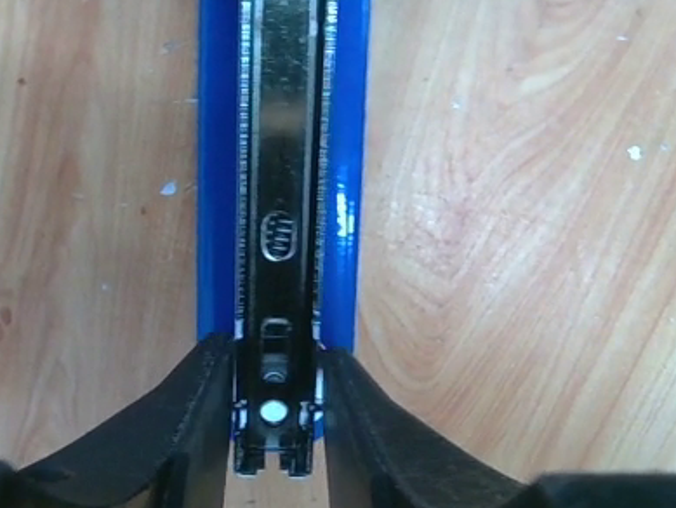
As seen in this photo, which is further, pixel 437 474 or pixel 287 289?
pixel 287 289

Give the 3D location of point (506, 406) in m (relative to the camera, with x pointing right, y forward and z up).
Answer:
(0.042, 0.173, -0.038)

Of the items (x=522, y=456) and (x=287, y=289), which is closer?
(x=287, y=289)

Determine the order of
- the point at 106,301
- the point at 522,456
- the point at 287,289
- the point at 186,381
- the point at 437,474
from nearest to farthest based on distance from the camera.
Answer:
the point at 437,474 < the point at 186,381 < the point at 287,289 < the point at 106,301 < the point at 522,456

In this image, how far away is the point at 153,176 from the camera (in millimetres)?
147

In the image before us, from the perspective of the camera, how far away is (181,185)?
14.9 centimetres

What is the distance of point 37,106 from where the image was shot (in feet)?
0.46

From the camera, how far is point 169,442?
0.279 feet

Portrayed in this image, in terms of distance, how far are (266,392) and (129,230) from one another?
0.161 ft

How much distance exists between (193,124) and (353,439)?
82 millimetres

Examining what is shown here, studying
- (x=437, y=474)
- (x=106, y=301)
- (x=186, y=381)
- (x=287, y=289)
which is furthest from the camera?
(x=106, y=301)

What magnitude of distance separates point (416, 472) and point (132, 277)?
3.81 inches

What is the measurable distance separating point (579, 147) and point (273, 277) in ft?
0.24

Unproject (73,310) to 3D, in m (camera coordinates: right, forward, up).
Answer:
(-0.062, 0.156, -0.013)

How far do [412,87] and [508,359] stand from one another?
0.07m

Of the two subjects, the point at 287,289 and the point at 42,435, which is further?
the point at 42,435

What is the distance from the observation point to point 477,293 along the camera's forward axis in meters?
0.16

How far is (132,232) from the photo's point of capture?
15.1 centimetres

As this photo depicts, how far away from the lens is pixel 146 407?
0.10 metres

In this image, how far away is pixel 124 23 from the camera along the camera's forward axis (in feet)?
0.45

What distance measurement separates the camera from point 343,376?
117mm

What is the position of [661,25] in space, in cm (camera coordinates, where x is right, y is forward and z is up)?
(6.7, 14.7, 4.7)

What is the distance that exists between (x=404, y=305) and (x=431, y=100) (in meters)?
0.05
